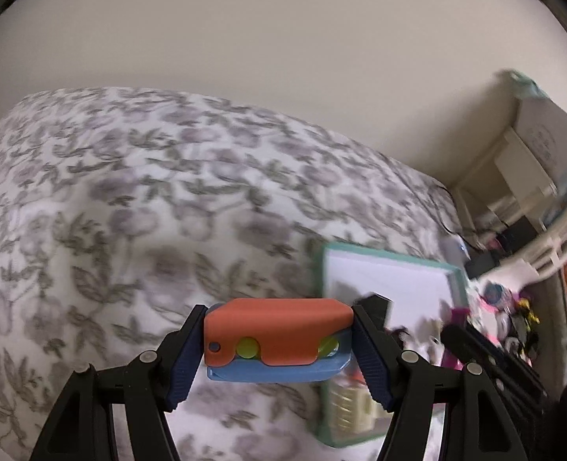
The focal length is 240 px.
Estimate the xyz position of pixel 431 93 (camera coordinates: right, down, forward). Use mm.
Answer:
(329, -311, 402)

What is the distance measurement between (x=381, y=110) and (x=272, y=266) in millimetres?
425

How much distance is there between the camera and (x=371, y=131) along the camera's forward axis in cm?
49.8

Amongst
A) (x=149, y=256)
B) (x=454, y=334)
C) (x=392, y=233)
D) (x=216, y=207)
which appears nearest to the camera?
(x=454, y=334)

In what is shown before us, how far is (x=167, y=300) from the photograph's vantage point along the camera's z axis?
21.5 cm

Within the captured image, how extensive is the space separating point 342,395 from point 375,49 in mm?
561

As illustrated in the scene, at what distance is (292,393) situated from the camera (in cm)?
20.3

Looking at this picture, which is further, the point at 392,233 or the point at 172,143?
the point at 392,233

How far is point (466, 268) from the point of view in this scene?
1.175 feet

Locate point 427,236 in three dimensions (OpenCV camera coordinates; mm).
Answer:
(277, 7, 404)

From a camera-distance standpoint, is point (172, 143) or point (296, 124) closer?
point (172, 143)

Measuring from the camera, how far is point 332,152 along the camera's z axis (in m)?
0.43

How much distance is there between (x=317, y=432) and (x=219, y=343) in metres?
0.20

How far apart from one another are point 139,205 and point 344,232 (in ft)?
0.90

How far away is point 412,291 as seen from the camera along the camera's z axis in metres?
0.32

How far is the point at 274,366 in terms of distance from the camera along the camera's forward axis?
0.305ft

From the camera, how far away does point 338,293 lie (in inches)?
10.94

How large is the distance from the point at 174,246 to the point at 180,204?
5.8 cm

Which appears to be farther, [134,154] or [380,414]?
[134,154]

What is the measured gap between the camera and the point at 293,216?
319 millimetres

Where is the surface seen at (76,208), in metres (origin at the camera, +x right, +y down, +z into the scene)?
(-0.264, -0.034, 0.224)

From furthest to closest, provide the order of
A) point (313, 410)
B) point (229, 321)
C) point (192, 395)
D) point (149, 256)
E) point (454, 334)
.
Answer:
point (149, 256) > point (313, 410) > point (192, 395) > point (454, 334) > point (229, 321)

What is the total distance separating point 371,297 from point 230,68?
1.538ft
